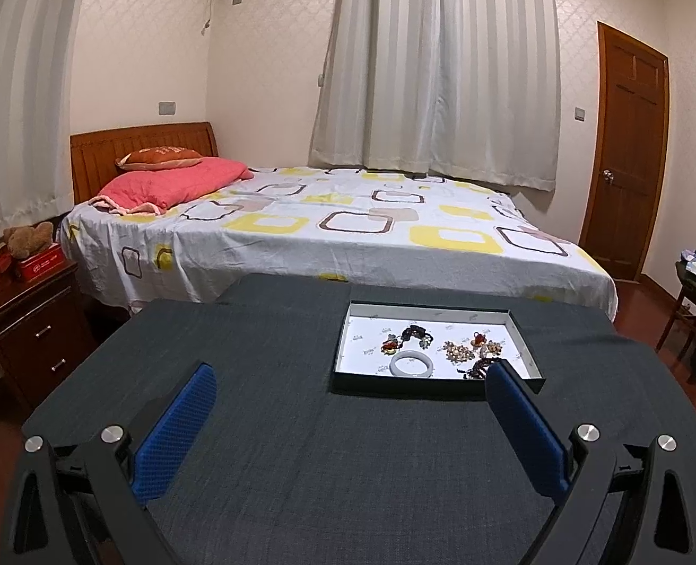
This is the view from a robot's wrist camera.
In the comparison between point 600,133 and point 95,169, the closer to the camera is point 95,169.
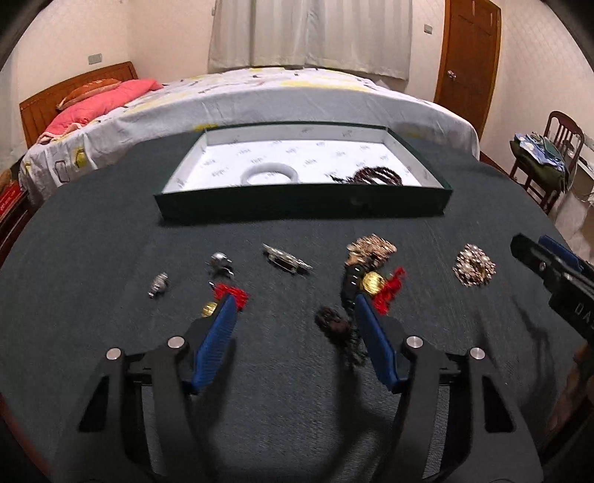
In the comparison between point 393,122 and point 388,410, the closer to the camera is point 388,410.
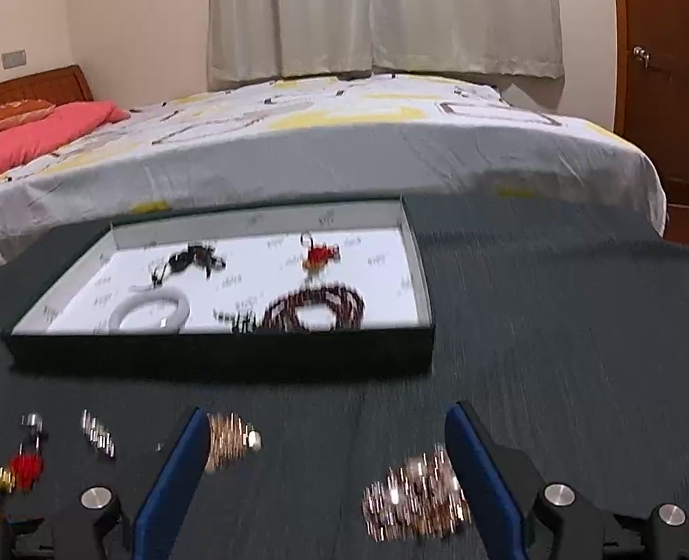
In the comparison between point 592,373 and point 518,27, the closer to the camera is point 592,373.
